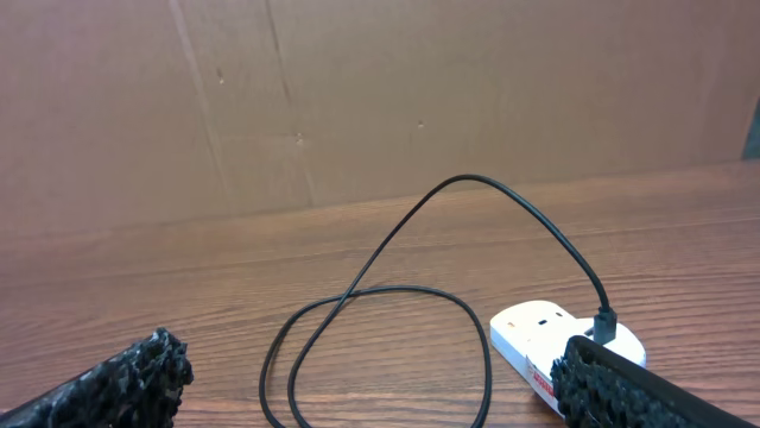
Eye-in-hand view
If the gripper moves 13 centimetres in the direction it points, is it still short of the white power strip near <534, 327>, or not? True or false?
True.

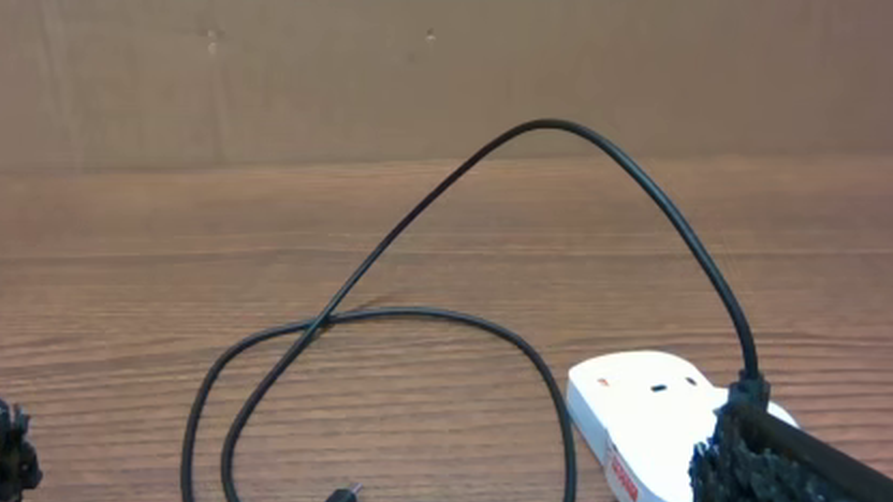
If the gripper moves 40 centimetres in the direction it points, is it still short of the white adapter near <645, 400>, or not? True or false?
False.

